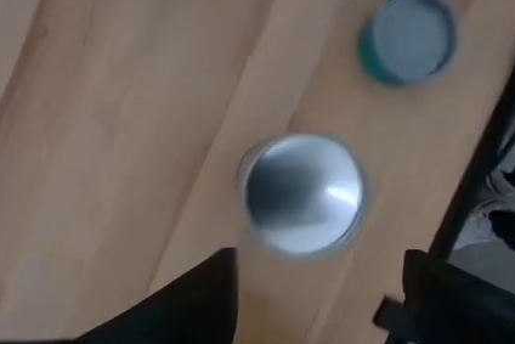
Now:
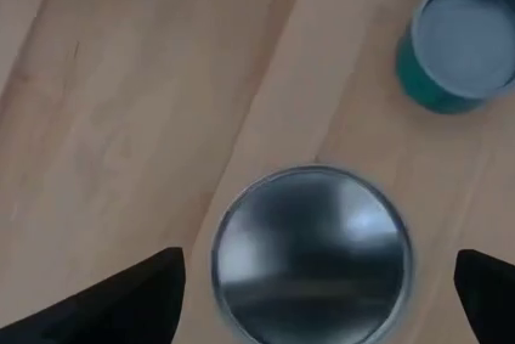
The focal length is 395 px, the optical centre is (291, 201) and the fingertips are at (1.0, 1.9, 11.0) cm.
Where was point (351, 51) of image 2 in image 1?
[324, 33]
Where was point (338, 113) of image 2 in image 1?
[311, 82]
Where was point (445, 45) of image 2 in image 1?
[395, 38]
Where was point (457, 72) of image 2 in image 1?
[402, 60]
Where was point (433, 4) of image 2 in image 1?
[389, 5]
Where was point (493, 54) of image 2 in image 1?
[427, 47]
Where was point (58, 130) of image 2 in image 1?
[78, 82]
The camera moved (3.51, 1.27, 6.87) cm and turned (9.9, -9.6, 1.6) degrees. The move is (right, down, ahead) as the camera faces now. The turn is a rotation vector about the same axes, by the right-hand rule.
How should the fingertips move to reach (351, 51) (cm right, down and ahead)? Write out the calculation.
Same point in image 1: (324, 33)
Lens distortion: small
Corrected for the turn = (324, 33) rotated by (-9.9, 9.6, -1.6) degrees = (385, 104)
Shift in y = 104 - 51 = 53 px
Pixels from centre = 104 - 201 = -97 px
Depth = (focal length * move down - pixels from centre * move ahead) / shift = (395 * 1.27 - (-97) * 6.87) / 53 = (501.65 - (-666.39)) / 53 = 1168.04 / 53 = 22.0 cm
Right of the camera = (x - centre x) * depth / focal length = (351 - 291) * 22.0 / 395 = 3.3 cm
Down from the camera = (y - centre y) * depth / focal length = (51 - 201) * 22.0 / 395 = -8.4 cm
Offset = (right, down, depth) - fingertips = (3.3, -8.4, 22.0) - (1.0, 1.9, 11.0) = (2.3, -10.3, 11.0) cm
Between the fingers? no
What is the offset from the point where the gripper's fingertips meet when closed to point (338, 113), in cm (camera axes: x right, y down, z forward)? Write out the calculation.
Same point in image 1: (311, 82)
Lens distortion: small
Corrected for the turn = (311, 82) rotated by (-9.9, 9.6, -1.6) degrees = (374, 150)
Shift in y = 150 - 113 = 37 px
Pixels from centre = 150 - 201 = -51 px
Depth = (focal length * move down - pixels from centre * move ahead) / shift = (395 * 1.27 - (-51) * 6.87) / 37 = (501.65 - (-350.37)) / 37 = 852.02 / 37 = 23.0 cm
Right of the camera = (x - centre x) * depth / focal length = (338 - 291) * 23.0 / 395 = 2.7 cm
Down from the camera = (y - centre y) * depth / focal length = (113 - 201) * 23.0 / 395 = -5.1 cm
Offset = (right, down, depth) - fingertips = (2.7, -5.1, 23.0) - (1.0, 1.9, 11.0) = (1.7, -7.0, 12.0) cm
Between the fingers? no
